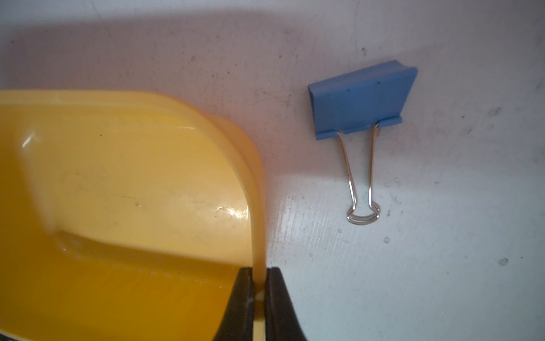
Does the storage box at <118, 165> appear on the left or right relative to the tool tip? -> Left.
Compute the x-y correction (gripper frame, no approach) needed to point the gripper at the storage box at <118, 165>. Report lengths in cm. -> 12.2 centimetres left / 2.1 centimetres up.
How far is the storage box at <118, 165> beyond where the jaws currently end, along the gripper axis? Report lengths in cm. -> 7.8 centimetres.
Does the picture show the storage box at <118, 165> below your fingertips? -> No.
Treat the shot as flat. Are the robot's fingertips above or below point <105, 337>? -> Above.
